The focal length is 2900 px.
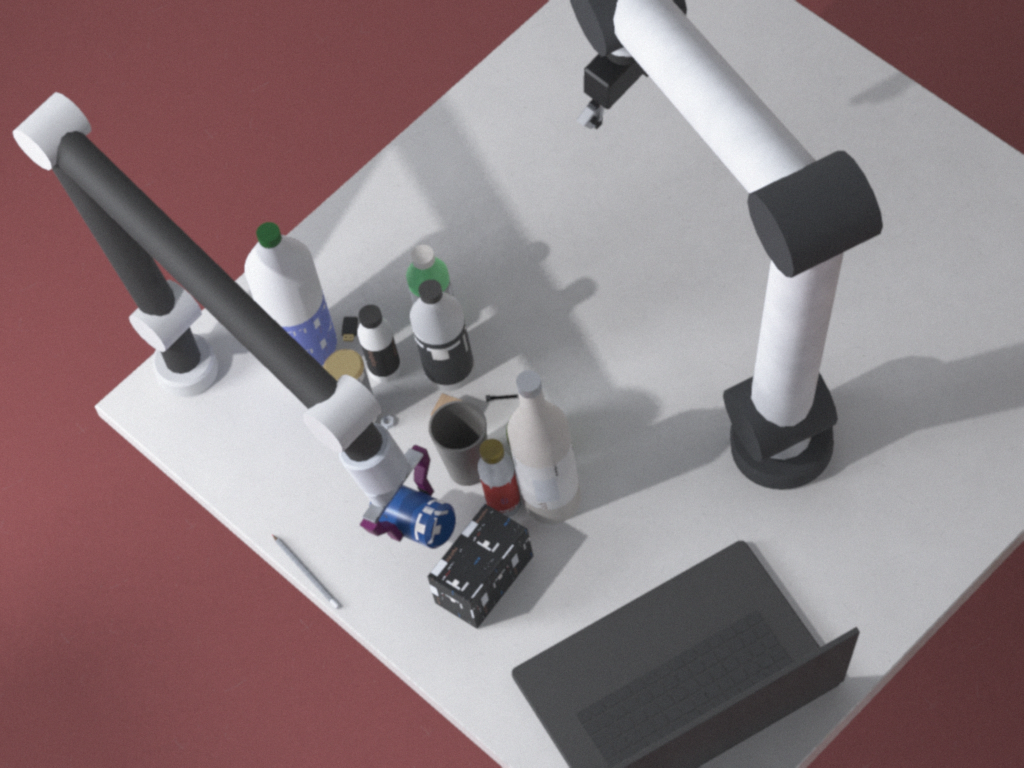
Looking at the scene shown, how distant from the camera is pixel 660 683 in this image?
11.772 ft

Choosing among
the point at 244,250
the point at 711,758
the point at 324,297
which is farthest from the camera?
the point at 244,250

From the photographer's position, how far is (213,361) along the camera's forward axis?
12.713 feet

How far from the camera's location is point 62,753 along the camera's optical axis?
4310 mm

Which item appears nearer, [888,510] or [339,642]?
[888,510]

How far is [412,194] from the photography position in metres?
4.01

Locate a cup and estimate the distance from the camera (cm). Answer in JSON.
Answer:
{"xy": [459, 439], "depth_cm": 377.1}

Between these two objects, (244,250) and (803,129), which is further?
(244,250)

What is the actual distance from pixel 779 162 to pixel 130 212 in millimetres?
836

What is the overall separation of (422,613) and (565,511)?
0.23 metres

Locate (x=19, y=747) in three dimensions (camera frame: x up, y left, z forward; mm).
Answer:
(-542, 735, 4322)

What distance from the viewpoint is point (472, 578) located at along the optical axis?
3616 mm

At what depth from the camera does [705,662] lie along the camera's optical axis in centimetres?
359.6

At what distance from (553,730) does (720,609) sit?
10.31 inches

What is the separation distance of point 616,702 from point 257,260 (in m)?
0.72

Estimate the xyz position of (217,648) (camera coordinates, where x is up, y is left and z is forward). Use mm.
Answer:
(-399, 444, 4370)

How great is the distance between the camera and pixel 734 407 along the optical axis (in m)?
3.65

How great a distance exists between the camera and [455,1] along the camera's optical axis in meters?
4.94
